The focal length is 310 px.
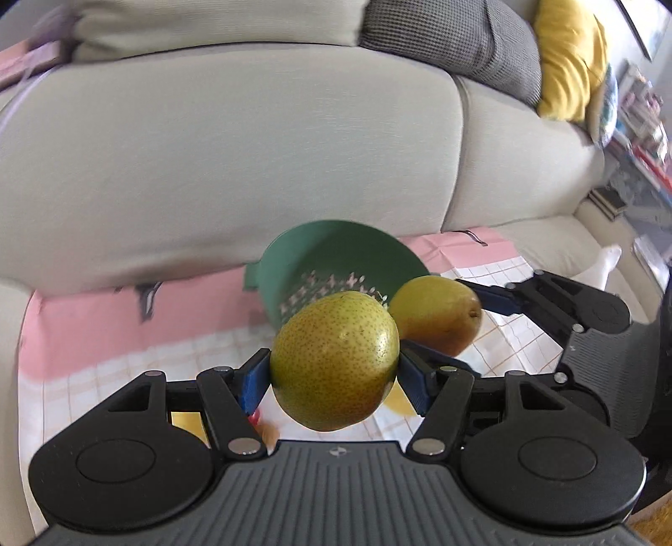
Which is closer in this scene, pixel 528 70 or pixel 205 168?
pixel 205 168

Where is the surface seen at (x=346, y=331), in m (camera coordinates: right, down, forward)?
(0.003, 0.020, 0.121)

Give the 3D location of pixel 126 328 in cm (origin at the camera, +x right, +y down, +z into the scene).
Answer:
(-25.6, 5.9, 31.6)

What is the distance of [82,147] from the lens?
24.8 cm

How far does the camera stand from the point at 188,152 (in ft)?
1.041

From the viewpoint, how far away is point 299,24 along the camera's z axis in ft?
1.012

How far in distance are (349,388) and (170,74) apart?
378 millimetres

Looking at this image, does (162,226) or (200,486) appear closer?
(200,486)

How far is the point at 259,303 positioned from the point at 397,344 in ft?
0.909

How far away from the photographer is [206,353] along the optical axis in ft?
1.059

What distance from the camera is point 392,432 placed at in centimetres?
31.3

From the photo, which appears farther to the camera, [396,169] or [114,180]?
[396,169]

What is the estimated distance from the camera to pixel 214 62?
28.9 centimetres

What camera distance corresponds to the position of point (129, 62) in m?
0.244

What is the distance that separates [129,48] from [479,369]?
1.996ft

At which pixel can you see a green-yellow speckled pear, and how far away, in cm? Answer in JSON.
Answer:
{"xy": [334, 361], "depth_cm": 11.7}

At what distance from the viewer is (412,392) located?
0.112 m

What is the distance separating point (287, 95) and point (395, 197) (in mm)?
235
